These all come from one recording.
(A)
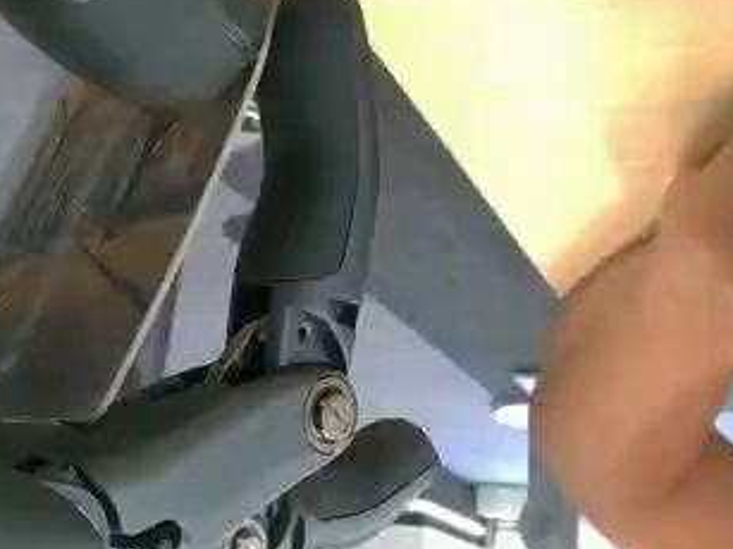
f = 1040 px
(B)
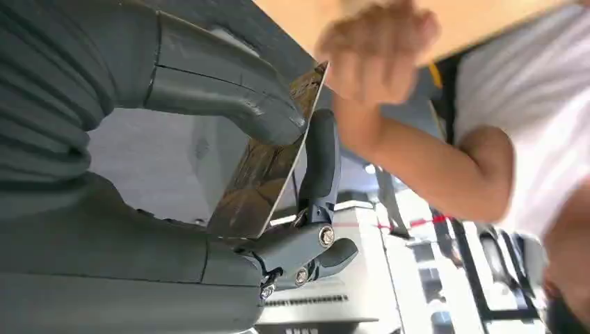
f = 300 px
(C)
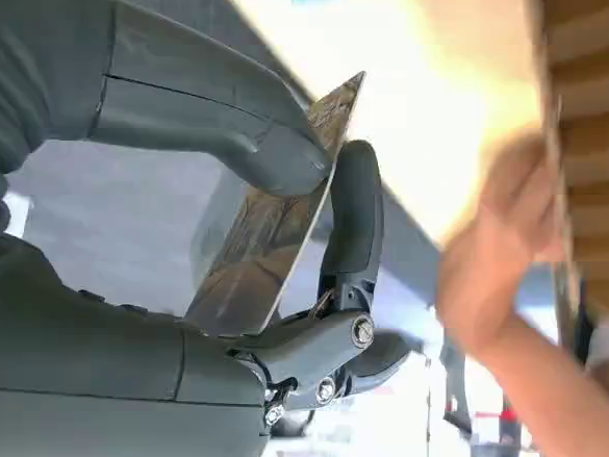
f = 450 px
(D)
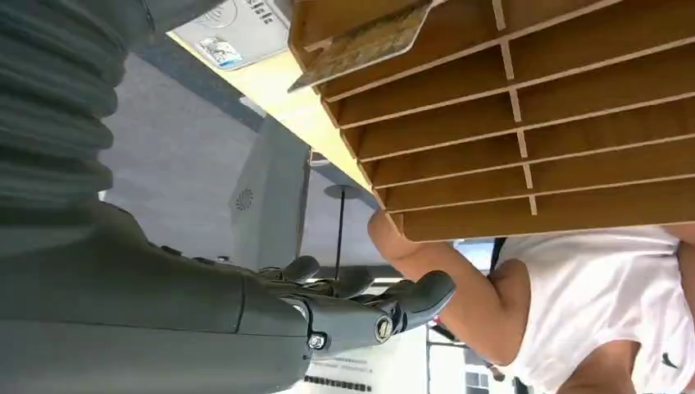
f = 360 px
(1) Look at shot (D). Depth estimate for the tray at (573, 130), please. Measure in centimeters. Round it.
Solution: 20 cm.
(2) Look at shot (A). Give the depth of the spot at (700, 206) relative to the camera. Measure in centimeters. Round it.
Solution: 38 cm.
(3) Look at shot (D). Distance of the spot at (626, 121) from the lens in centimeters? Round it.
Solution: 19 cm.
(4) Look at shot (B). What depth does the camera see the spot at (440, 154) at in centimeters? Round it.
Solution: 49 cm.
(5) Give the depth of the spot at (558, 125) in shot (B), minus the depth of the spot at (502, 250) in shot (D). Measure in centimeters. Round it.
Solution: -21 cm.
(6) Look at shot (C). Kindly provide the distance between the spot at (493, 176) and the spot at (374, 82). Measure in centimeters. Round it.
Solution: 14 cm.
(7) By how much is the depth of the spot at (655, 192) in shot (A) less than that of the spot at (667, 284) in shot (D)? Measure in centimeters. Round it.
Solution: 15 cm.
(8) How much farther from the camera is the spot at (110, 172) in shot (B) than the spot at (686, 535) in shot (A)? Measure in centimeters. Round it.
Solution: 215 cm.
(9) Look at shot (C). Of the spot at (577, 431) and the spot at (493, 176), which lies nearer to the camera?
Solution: The spot at (493, 176).
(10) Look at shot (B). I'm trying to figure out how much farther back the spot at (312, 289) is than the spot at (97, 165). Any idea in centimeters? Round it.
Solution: 271 cm.
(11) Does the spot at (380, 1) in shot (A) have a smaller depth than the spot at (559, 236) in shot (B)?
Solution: Yes.
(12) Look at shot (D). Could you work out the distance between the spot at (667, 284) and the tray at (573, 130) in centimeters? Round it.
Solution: 61 cm.
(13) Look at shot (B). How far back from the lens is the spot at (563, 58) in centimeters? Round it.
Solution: 48 cm.
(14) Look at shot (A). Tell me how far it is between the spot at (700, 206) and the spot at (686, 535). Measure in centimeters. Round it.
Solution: 23 cm.
